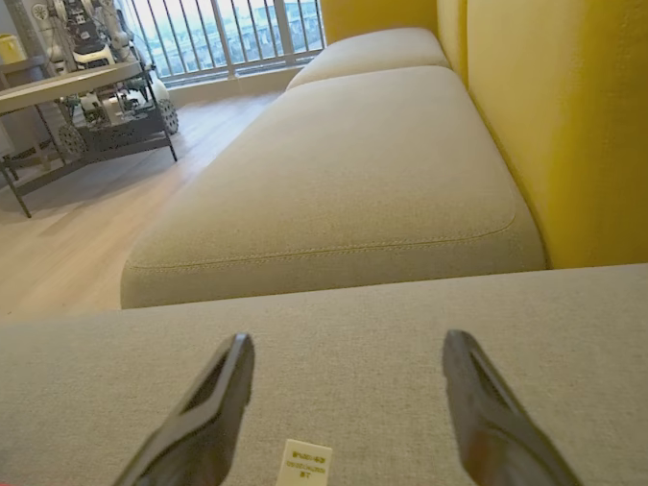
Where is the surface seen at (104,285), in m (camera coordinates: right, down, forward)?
(-0.621, 0.123, 1.360)

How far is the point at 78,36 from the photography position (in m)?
2.625

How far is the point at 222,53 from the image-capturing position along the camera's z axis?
3819 millimetres

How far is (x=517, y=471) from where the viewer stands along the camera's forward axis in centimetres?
7.1

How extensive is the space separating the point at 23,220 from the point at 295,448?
217.8 cm

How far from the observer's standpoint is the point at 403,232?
0.589 metres

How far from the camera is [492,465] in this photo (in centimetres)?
7.8

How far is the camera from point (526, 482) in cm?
6.9

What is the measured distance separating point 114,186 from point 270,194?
171.8 centimetres

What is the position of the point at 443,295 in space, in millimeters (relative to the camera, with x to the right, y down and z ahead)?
(96, 43, 380)

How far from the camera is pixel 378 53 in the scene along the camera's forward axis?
1.750m

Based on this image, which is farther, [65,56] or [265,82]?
[265,82]

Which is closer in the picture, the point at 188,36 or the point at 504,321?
the point at 504,321

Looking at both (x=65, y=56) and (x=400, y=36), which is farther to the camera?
(x=65, y=56)

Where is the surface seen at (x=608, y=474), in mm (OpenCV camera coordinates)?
(135, 110, 215)

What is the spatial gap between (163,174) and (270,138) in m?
1.391

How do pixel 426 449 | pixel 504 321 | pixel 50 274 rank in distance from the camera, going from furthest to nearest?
1. pixel 50 274
2. pixel 504 321
3. pixel 426 449

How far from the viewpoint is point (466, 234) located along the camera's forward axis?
1.888 ft

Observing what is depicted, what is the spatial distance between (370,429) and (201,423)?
20.2 centimetres

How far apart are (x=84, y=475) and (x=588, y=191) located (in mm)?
497

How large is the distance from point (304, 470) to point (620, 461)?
0.515 feet

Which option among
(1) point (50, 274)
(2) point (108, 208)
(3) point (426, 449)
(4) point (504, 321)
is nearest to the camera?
(3) point (426, 449)

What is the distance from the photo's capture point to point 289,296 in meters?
0.428
